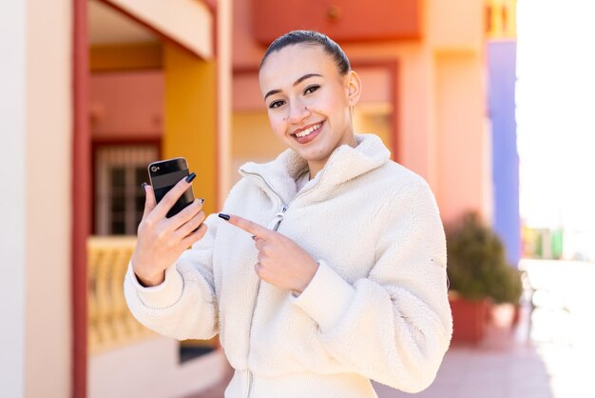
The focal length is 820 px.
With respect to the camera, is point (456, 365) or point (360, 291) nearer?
point (360, 291)

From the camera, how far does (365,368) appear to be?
1552 millimetres

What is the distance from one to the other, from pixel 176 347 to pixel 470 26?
6.52 metres

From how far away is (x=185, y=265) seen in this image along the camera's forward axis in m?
1.82

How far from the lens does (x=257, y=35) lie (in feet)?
33.8

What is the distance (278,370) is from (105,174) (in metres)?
9.48

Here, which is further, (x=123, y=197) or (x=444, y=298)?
(x=123, y=197)

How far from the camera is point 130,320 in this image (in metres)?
5.77

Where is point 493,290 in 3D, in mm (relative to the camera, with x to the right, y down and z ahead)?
(2350, 1098, 9812)

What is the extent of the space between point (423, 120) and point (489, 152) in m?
6.53

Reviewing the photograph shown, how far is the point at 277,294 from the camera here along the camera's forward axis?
1716 millimetres

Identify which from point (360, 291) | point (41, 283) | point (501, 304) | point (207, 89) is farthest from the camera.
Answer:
point (501, 304)

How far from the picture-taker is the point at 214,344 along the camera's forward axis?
684cm

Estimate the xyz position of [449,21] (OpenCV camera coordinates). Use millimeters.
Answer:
(1980, -2315, 10703)

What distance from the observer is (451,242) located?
10.1 metres

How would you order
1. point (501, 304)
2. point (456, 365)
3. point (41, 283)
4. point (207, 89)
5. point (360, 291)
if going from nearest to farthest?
point (360, 291), point (41, 283), point (207, 89), point (456, 365), point (501, 304)

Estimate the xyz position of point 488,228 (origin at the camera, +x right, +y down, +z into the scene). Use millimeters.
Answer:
(2400, 377, 10320)

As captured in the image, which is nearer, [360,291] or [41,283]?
[360,291]

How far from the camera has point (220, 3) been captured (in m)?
6.95

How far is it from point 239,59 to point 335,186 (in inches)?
359

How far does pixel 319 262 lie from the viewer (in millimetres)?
1567

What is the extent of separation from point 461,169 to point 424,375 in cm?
1006

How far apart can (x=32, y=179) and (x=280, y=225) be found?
2307 mm
